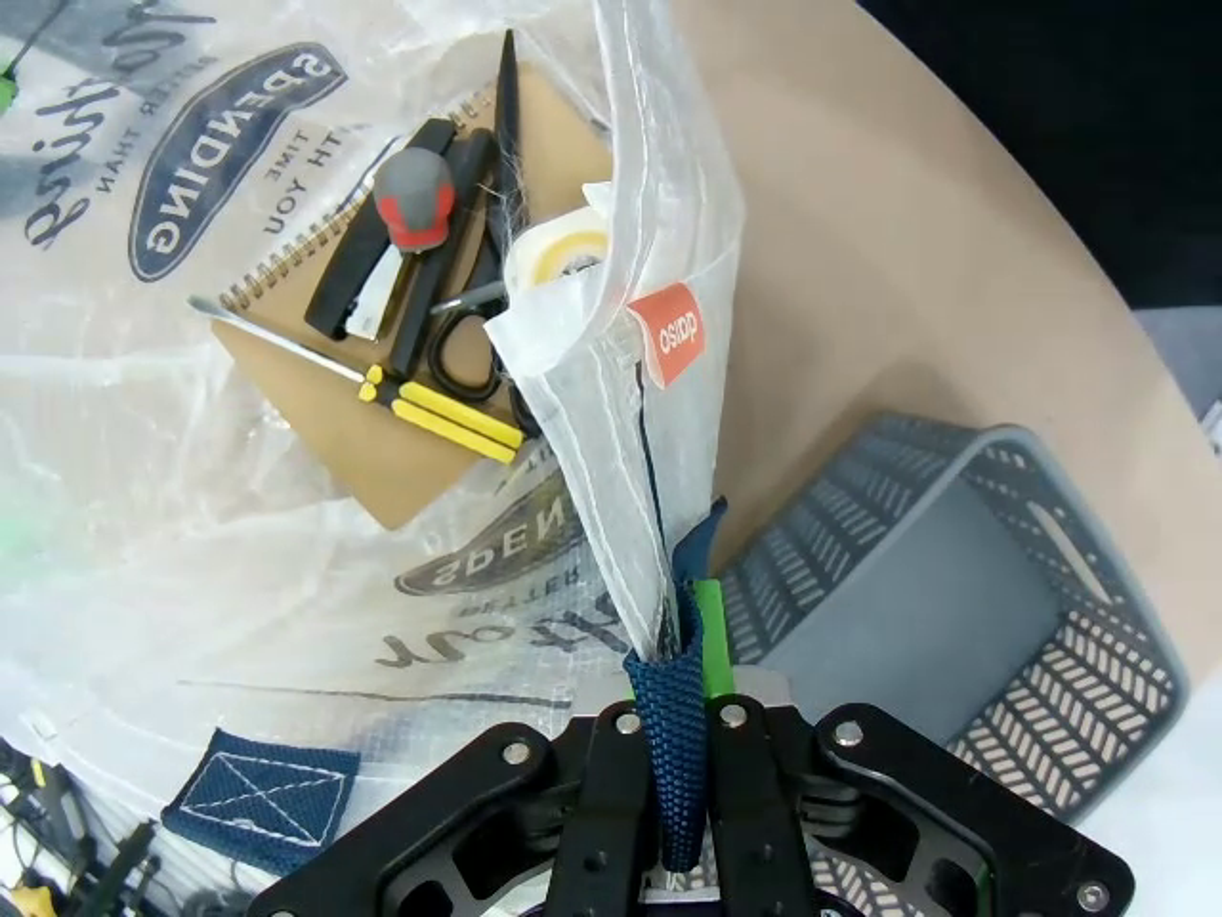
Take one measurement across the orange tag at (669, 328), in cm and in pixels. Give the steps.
Actual size ≈ 1.4 cm
Edge pixels: (658, 291), (683, 371)
Size in pixels = sqrt((683 - 658)^2 + (371 - 291)^2) = 84 px
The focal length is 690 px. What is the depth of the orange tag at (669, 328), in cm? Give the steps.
Distance from the camera = focal length * actual size / size in pixels = 690 * 1.4 / 84 = 11.5 cm
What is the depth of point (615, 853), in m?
0.076
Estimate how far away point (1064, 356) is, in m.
0.357
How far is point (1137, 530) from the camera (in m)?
0.382
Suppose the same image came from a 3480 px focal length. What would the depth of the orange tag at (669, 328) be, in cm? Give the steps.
Distance from the camera = focal length * actual size / size in pixels = 3480 * 1.4 / 84 = 58.0 cm
